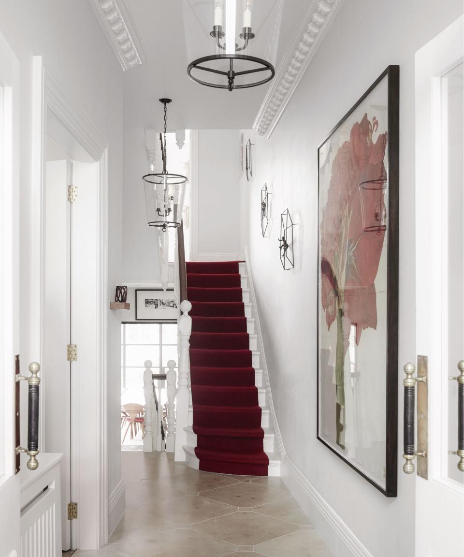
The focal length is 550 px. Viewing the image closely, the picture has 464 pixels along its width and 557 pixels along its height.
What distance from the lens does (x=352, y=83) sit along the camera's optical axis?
295 centimetres

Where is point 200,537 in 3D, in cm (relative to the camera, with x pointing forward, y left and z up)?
(338, 20, -160)

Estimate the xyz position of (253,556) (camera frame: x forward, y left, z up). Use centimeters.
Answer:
(312, -12, -159)

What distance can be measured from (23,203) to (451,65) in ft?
4.96

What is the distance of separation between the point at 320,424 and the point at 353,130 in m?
1.75

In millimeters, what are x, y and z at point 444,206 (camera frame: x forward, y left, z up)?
(1450, -564, 192)

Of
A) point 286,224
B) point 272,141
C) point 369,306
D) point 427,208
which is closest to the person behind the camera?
point 427,208

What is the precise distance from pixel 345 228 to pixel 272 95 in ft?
7.33

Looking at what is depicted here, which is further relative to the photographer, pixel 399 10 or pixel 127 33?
pixel 127 33

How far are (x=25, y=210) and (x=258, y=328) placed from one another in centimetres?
463

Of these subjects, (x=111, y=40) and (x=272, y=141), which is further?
(x=272, y=141)

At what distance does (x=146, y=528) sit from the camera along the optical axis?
350 centimetres

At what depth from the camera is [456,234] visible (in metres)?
1.42

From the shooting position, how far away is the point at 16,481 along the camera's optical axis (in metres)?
1.60

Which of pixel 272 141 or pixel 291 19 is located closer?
pixel 291 19

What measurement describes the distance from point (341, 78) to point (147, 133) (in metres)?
3.15

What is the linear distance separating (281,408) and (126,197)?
155 inches

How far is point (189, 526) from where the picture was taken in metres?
3.56

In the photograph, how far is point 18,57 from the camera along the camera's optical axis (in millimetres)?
2008

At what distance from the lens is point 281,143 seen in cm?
505

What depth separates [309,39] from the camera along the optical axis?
11.8ft

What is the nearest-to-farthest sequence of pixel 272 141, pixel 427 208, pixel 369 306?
1. pixel 427 208
2. pixel 369 306
3. pixel 272 141

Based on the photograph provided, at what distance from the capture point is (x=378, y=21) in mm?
2584
